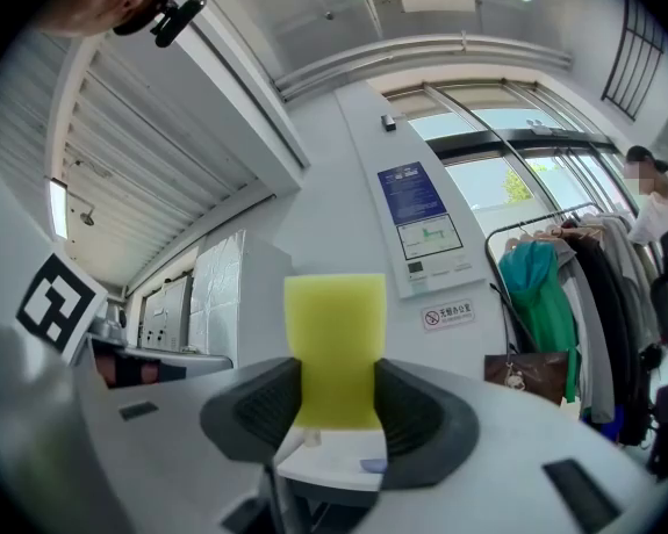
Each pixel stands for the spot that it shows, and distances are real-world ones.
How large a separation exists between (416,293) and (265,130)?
1.377m

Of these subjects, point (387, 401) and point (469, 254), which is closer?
point (387, 401)

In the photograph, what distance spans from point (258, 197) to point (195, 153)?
67.1 cm

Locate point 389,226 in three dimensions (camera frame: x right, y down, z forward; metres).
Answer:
(0.302, -0.219, 0.918)

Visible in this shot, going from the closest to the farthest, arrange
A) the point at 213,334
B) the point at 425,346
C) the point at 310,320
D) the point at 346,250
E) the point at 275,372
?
the point at 275,372 < the point at 310,320 < the point at 213,334 < the point at 425,346 < the point at 346,250

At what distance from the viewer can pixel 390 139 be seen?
1.166m

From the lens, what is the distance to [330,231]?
109.7cm

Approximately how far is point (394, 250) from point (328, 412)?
84.9cm

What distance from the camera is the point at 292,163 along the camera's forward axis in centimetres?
130.4

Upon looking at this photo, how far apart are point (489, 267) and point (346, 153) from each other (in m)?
1.300

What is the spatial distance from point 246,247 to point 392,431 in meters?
0.773

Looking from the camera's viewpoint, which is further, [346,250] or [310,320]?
[346,250]

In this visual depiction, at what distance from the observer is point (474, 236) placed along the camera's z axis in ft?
2.380

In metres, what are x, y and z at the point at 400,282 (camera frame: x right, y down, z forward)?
(0.313, 0.073, 0.796)

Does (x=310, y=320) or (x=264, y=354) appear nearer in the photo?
(x=310, y=320)

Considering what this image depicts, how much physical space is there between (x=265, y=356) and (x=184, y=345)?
496 millimetres

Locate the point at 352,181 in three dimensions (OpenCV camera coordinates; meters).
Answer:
(0.130, -0.606, 1.175)

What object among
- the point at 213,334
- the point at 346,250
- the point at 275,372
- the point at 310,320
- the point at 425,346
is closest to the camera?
the point at 275,372

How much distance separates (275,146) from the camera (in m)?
1.095

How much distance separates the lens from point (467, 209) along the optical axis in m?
0.779

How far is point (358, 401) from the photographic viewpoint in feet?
0.314

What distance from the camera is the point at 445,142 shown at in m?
1.259

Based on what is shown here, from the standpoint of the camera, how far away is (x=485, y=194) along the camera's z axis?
1085mm
